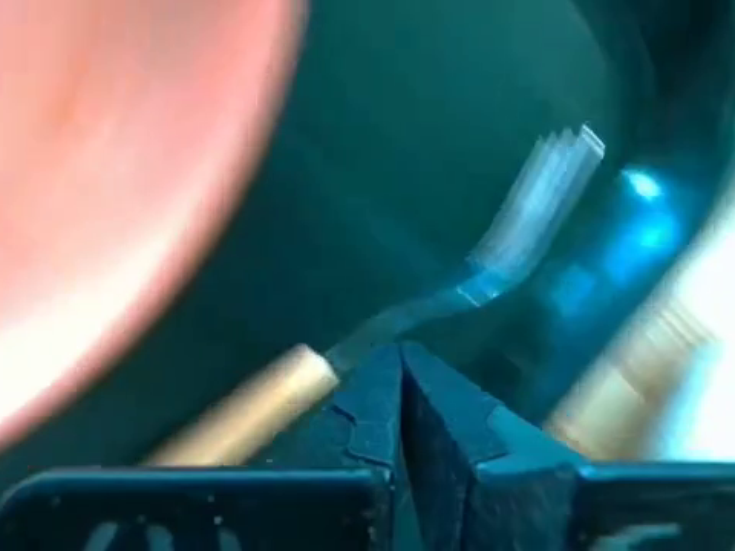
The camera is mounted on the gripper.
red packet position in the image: no red packet in view
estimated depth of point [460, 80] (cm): 14.4
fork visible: 1
